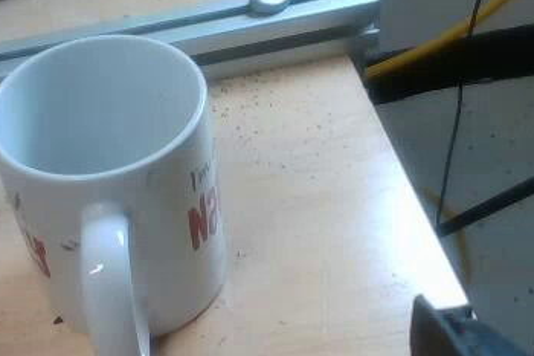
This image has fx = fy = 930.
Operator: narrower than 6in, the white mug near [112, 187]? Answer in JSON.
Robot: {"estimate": true}
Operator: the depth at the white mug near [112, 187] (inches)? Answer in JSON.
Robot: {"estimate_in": 12.3}
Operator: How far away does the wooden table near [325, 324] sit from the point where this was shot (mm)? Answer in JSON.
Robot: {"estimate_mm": 372}
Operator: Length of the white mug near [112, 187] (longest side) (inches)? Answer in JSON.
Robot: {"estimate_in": 4.8}
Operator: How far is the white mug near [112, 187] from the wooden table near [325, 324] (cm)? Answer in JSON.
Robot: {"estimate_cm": 11.4}
